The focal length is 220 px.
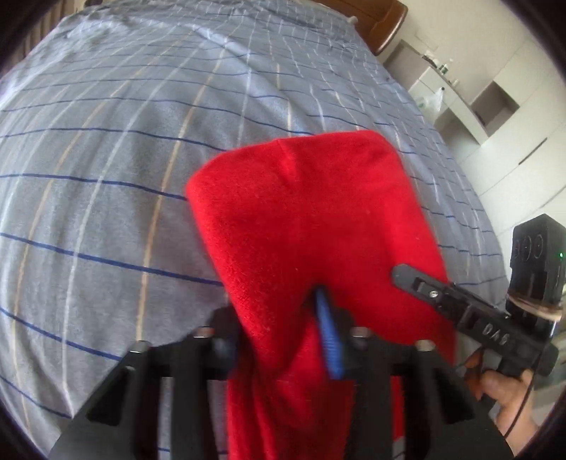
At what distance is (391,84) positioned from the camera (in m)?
0.571

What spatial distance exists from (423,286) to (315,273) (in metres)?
0.076

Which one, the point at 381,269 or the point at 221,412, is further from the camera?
the point at 381,269

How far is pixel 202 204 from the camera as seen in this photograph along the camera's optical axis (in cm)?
10.6

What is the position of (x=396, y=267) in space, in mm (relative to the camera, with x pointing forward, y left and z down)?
(131, -78, 22)

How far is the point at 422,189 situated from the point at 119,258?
328mm

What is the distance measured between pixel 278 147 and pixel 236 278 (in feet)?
0.310

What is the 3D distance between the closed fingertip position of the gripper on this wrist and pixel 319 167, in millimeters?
89

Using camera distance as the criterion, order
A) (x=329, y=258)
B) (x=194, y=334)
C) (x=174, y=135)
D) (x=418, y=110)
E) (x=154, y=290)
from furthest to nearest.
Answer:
1. (x=418, y=110)
2. (x=174, y=135)
3. (x=329, y=258)
4. (x=154, y=290)
5. (x=194, y=334)

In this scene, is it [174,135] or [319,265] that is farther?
[174,135]

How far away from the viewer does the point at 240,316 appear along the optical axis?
0.296 feet

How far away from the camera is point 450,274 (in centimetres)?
19.7

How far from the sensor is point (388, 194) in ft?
0.526

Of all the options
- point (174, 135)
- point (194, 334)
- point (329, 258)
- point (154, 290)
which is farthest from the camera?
point (174, 135)

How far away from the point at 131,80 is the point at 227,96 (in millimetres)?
122

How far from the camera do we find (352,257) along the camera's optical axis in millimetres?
129

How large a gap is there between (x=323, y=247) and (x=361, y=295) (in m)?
0.037

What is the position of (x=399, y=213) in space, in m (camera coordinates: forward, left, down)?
(0.153, -0.094, -0.016)

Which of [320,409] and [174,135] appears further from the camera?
[174,135]

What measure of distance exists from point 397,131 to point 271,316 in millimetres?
388

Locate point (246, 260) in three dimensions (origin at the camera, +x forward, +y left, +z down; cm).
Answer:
(9.8, 1.5, 1.2)

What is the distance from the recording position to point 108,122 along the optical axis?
0.404 feet

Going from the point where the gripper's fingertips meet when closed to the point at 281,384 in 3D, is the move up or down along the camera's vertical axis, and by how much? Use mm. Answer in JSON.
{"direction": "down", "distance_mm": 36}

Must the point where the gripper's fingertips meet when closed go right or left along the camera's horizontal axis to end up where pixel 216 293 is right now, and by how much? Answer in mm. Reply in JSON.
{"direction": "left", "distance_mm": 34}

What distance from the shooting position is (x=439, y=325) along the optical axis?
116mm

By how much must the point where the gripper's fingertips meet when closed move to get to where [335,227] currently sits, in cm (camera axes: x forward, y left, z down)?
(0.3, -3.5, -3.9)

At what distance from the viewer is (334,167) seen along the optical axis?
15.7 centimetres
